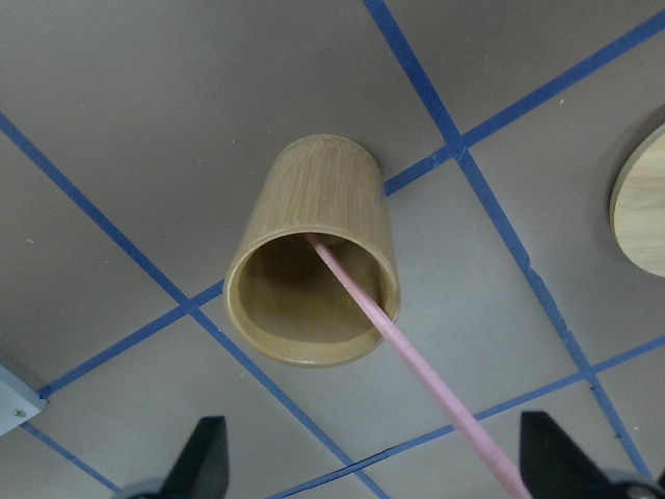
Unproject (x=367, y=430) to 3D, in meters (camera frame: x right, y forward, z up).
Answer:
(0.027, 0.448, -0.172)

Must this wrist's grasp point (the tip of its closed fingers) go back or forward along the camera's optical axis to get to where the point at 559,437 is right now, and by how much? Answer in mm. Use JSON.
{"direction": "back", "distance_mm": 34}

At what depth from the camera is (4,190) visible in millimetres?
339

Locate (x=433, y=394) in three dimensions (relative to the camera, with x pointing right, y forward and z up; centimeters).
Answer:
(4.1, 20.7, -6.4)

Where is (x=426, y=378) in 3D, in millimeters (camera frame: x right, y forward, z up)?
(39, 212, -59)

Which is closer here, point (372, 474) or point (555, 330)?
point (555, 330)

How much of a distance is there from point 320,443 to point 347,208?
0.316 metres

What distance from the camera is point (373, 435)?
17.77 inches

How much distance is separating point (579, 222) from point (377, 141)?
0.500 ft

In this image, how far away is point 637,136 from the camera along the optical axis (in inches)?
11.89

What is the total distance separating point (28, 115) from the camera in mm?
312

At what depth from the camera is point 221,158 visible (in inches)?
12.64

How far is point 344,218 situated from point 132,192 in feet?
0.636

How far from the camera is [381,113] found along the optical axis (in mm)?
302

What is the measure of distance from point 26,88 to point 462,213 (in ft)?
0.973

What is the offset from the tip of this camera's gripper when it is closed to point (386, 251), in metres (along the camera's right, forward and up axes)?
(0.011, 0.059, 0.058)

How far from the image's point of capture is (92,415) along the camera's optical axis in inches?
17.87

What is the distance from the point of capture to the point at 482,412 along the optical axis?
0.429 metres

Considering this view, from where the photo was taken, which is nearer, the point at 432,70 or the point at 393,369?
the point at 432,70

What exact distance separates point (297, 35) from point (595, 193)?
8.64 inches

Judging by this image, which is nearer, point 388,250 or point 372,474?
point 388,250

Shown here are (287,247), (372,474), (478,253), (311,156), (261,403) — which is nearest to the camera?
(311,156)

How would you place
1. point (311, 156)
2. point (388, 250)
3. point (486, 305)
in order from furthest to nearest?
1. point (486, 305)
2. point (311, 156)
3. point (388, 250)

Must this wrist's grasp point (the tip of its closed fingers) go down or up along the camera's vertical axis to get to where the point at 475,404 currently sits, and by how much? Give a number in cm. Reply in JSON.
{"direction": "down", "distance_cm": 8.0}

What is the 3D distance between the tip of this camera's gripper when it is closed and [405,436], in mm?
318

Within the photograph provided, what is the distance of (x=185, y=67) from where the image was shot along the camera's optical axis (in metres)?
0.293

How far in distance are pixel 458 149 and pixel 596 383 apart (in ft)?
0.811
